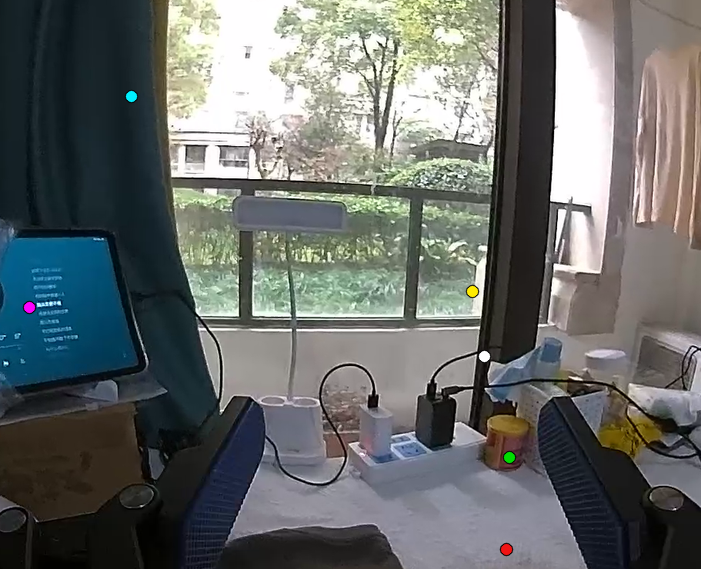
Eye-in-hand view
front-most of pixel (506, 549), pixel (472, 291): pixel (506, 549)
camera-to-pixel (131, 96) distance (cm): 43.9
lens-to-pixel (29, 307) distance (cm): 38.5
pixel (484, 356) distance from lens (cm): 69.3
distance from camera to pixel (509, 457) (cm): 56.0
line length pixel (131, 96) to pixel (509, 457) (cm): 62.2
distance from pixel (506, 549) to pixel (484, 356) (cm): 33.2
